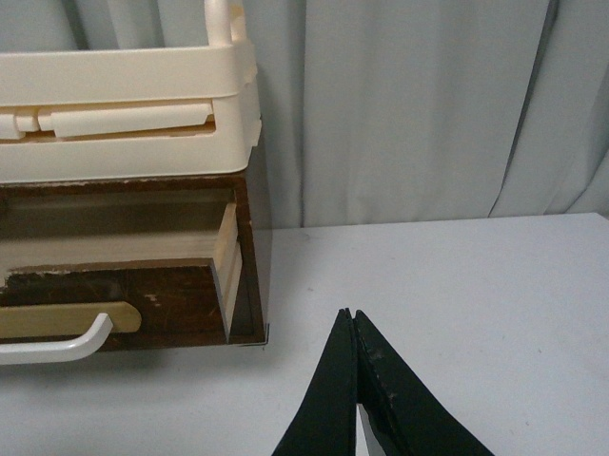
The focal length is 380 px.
Relative to the camera, the cream post at <220, 23> sits at a depth of 0.308 m.
The camera sees the spot at pixel <329, 266> at a depth of 0.603 m.
Measured in 3D, the distance from the cream post at <220, 23> to the spot at pixel <283, 74> is 0.243 m.
The estimated depth of the spot at pixel <589, 39> from the camera is 0.530 m.
The spot at pixel <211, 90> has a depth from the camera of 0.312 m.
The spot at pixel <192, 289> is at a depth of 0.269 m.
The distance from the camera to the spot at pixel <452, 195> comes out to 0.670 m.
